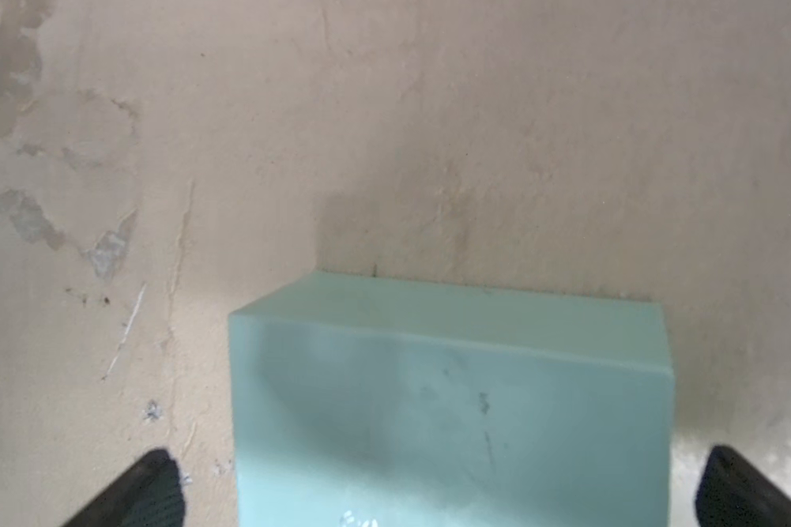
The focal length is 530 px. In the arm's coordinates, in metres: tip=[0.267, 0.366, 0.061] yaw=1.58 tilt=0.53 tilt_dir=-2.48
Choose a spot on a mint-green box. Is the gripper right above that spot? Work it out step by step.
Mint-green box: pixel (453, 423)
Going straight down, the gripper lands at: (439, 491)
Error right in the picture ≈ 0.002 m
Error up in the picture ≈ 0.012 m
Picture right, in the arm's axes = (cos(yaw), sin(yaw)) = (cos(1.58), sin(1.58)) = (-0.009, 1.000)
Picture up, in the arm's axes = (-sin(yaw), cos(yaw)) = (-1.000, -0.009)
Move = error right · picture right + error up · picture up = 0.002 · (-0.009, 1.000) + 0.012 · (-1.000, -0.009) = (-0.012, 0.002) m
Goal = tip + move = (0.267, 0.366) + (-0.012, 0.002) = (0.255, 0.368) m
Length of the move = √((-0.012)² + 0.002²) = 0.012 m
Lined up (within 0.02 m)? 0.012 < 0.02, so yes
